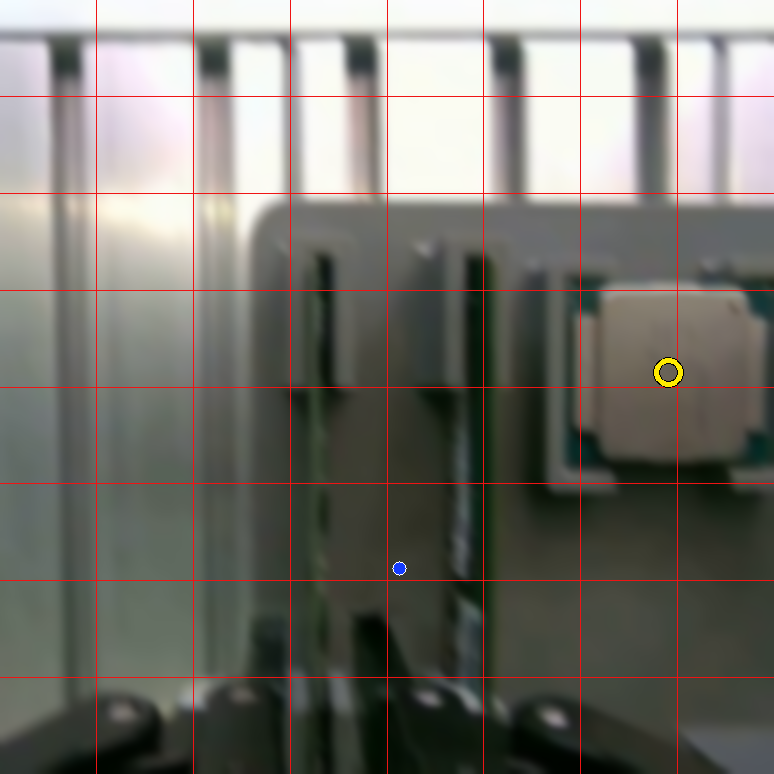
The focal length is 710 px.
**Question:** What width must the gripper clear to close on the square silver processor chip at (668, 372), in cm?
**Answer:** The square silver processor chip at (668, 372): about 3.9 cm.

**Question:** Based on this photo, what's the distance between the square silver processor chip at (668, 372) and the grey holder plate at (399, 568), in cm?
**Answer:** About 8.3 cm apart.

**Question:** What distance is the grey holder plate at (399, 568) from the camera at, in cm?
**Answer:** I'd estimate 18.6 cm.

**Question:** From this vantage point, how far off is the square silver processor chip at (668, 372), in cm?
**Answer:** Depth: 17.3 cm.

